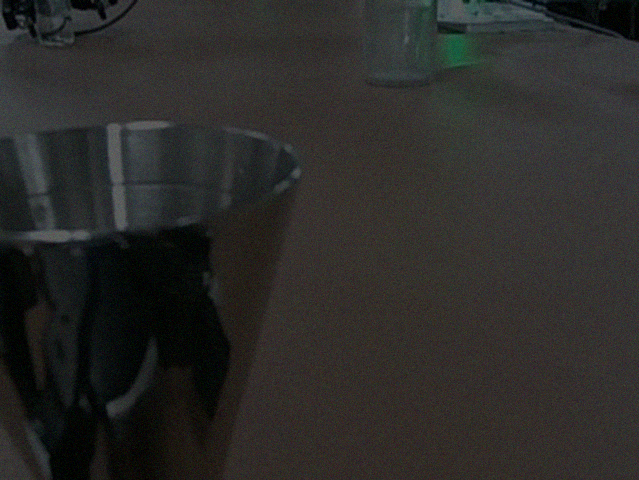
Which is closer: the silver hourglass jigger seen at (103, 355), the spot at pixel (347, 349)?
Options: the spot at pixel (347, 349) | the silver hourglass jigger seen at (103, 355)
the silver hourglass jigger seen at (103, 355)
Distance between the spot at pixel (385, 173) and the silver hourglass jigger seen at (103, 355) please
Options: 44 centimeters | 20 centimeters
44 centimeters
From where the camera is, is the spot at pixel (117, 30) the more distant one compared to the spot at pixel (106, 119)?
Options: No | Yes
Yes
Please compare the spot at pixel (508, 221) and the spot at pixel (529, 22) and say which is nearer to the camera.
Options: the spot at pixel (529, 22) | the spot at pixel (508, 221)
the spot at pixel (508, 221)
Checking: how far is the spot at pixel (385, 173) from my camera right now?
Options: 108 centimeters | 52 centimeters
52 centimeters
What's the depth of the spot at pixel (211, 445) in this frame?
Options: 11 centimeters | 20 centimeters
11 centimeters
